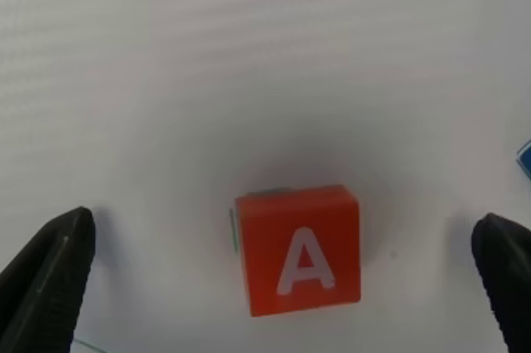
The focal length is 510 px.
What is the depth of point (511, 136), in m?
0.138
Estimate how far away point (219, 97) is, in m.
0.126
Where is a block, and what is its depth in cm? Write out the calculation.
Pixel: (295, 249)
Edges: (242, 257), (358, 241)
Size in pixels = sqrt((358 - 242)^2 + (257 - 241)^2) = 117 px
Physical size ≈ 2.9 cm
Depth = focal length * physical size / size in pixels = 510 * 2.9 / 117 = 12.6 cm
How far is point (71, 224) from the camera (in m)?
0.113
